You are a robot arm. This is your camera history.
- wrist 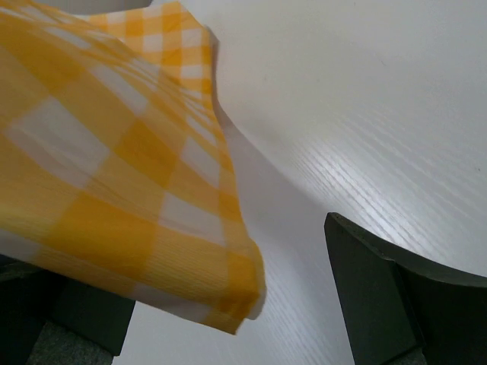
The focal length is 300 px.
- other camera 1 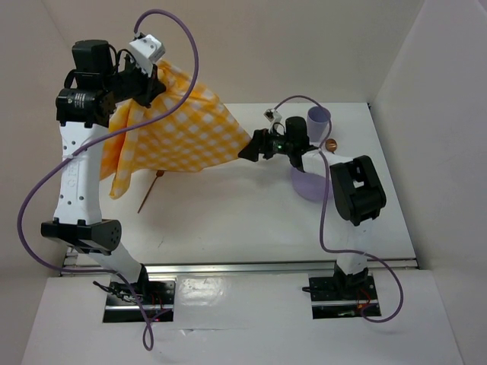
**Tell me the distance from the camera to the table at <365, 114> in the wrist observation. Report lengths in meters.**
0.234

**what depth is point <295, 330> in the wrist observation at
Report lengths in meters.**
0.221

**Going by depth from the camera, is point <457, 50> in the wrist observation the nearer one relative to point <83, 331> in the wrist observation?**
no

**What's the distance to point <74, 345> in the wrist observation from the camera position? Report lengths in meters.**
0.085

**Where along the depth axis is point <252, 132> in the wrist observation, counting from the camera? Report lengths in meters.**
0.299

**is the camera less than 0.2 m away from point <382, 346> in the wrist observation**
yes

